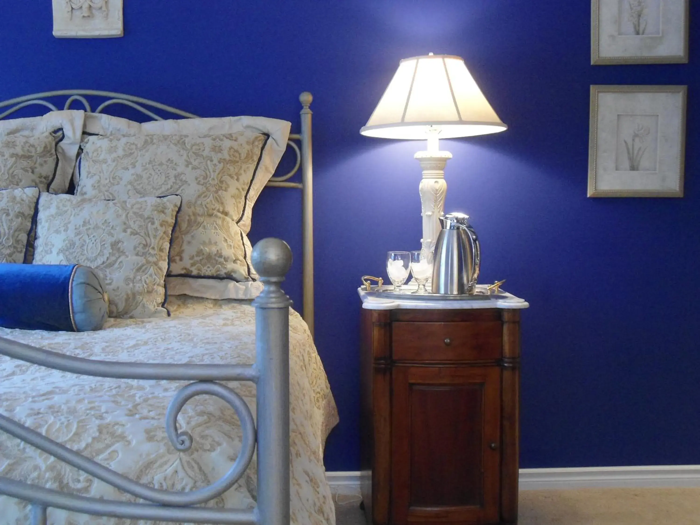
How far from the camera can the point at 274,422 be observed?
2.72 feet

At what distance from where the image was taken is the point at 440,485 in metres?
1.92

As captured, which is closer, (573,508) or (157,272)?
(157,272)

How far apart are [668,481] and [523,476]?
1.69 feet

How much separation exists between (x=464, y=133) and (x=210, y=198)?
0.84 m

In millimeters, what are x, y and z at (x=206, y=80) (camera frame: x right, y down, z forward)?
(-490, -619, 2334)

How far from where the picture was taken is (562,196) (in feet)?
7.79

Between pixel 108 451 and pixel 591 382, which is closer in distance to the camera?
pixel 108 451

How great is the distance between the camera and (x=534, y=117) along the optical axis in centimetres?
236

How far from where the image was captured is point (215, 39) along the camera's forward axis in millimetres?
2326

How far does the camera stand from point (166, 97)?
2.34 meters

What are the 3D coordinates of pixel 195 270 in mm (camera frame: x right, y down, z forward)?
(-441, 22, 1957)

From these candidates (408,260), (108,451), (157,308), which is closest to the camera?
(108,451)

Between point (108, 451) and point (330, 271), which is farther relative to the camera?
point (330, 271)

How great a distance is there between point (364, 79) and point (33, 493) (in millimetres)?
1842

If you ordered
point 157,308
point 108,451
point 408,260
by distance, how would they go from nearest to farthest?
point 108,451
point 157,308
point 408,260

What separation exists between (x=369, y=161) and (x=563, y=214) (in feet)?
2.29

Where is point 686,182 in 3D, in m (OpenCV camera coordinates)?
(1.16, -0.28, 2.37)

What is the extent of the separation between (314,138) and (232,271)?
0.62m

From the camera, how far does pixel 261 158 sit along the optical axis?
87.0 inches

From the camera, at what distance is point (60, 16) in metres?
2.30

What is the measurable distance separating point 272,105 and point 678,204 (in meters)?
1.44

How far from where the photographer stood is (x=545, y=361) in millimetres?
2400
